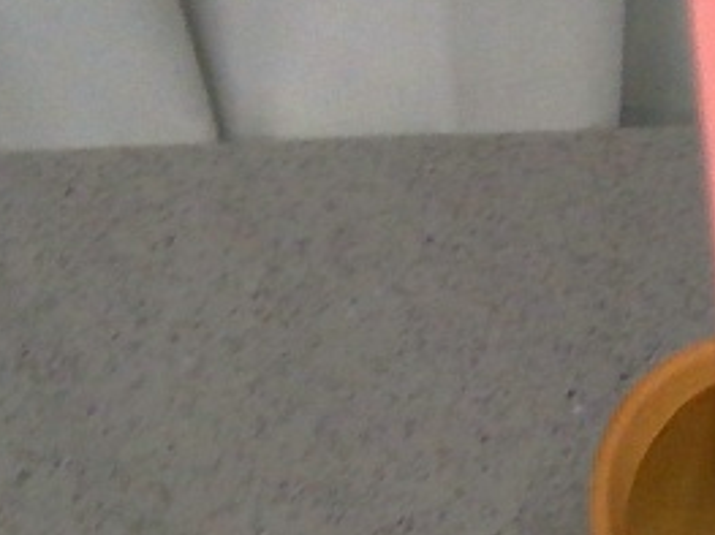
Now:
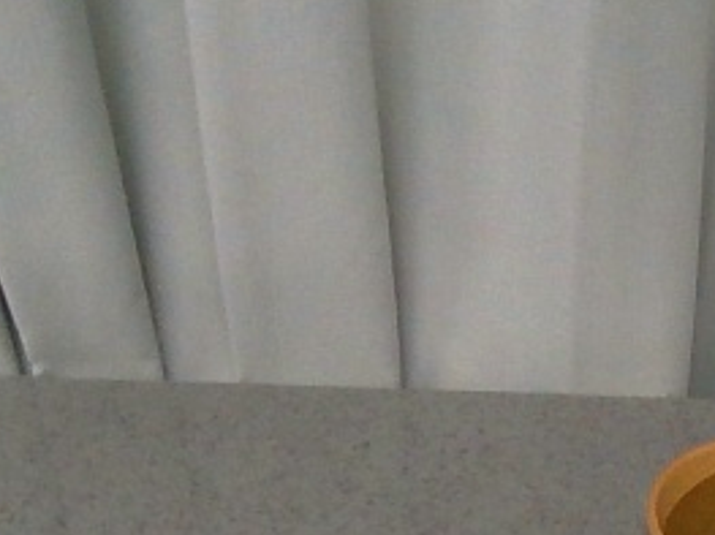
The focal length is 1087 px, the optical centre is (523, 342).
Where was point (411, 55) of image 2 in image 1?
out of view
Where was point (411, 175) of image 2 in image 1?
out of view
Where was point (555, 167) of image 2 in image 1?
out of view
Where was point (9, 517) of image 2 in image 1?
out of view
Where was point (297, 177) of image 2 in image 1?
out of view
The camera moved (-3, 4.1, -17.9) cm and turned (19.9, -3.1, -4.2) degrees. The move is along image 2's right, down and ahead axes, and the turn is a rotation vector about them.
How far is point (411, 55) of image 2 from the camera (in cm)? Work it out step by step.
Same point in image 1: out of view, so can't triangulate
Depth by eye ≈ 55.9 cm
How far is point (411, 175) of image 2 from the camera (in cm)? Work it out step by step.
Same point in image 1: out of view, so can't triangulate
Depth by eye ≈ 59.4 cm
